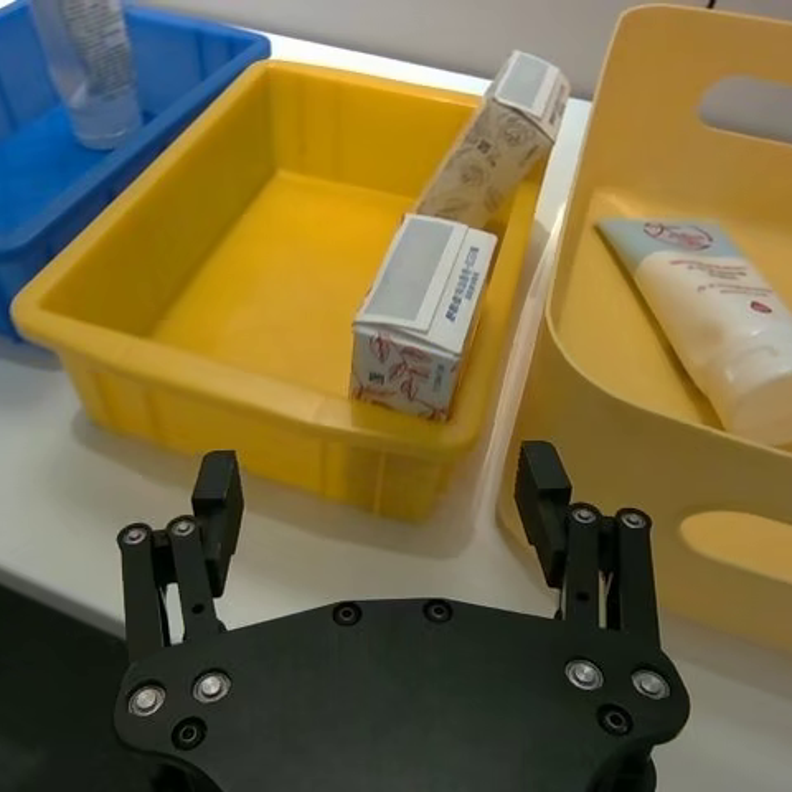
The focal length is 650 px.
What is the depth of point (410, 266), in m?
0.206
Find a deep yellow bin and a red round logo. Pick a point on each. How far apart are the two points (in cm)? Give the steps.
Deep yellow bin: at (197, 312), depth ~ 33.1 cm
Red round logo: at (688, 238), depth ~ 35.3 cm
Gap across the image ~ 26.7 cm
Depth gap = 35.3 - 33.1 = 2.2 cm
Distance = sqrt(gap across the image**2 + depth gap**2) = sqrt(26.7**2 + 2.2**2) = 26.8 cm
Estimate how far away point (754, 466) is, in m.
0.157
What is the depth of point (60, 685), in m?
0.848
